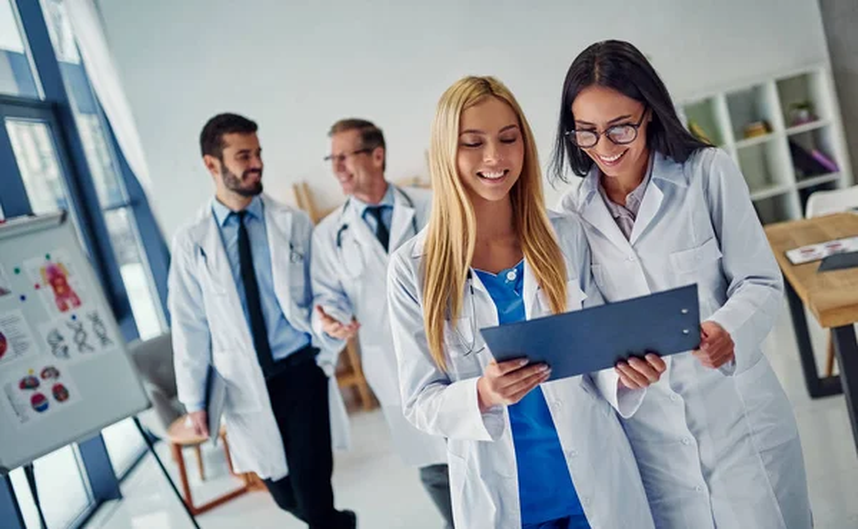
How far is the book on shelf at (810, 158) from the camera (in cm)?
480.1
